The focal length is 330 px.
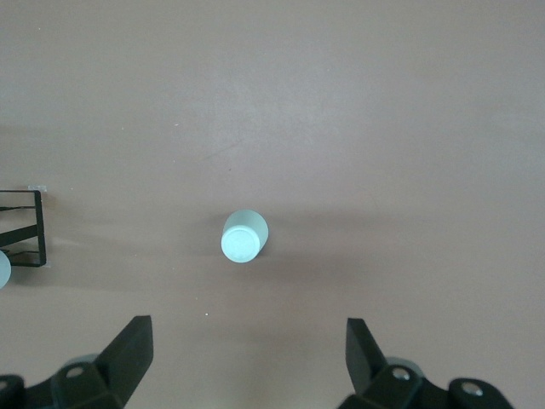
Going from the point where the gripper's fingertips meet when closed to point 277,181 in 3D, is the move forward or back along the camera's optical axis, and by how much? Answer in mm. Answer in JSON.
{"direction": "forward", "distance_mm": 377}

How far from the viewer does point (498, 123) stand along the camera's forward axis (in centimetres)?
52.2

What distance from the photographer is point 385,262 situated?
0.56 m

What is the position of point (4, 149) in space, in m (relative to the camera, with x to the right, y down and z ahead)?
(-0.448, -0.093, 0.541)

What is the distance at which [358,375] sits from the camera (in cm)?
12.6

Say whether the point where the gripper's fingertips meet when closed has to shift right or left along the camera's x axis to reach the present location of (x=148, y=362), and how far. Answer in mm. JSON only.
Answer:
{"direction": "left", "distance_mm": 46}

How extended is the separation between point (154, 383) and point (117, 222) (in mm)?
304

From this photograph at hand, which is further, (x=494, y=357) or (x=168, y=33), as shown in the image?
(x=494, y=357)

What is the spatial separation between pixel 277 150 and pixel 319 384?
0.42 m

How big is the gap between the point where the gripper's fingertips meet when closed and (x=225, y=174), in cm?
40.0

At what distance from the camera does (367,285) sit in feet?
1.85

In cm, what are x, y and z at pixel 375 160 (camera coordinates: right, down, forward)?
(16.3, -7.3, 53.3)

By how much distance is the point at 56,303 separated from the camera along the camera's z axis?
579 millimetres

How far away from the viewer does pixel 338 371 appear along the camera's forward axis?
0.59 metres

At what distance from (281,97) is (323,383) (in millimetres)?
503

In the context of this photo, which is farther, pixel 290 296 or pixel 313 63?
pixel 290 296

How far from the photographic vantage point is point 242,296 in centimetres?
57.1

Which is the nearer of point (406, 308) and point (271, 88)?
point (271, 88)

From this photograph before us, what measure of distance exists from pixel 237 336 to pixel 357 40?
0.53 meters

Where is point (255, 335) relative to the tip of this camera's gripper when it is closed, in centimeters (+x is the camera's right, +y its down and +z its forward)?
(-2.2, 16.9, 41.7)

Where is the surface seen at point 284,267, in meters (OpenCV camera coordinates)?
(0.017, 0.106, 0.562)

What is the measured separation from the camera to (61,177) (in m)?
0.55

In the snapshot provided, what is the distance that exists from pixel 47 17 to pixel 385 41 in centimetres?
52.8

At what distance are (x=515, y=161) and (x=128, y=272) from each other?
0.67m

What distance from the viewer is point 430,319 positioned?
22.49 inches
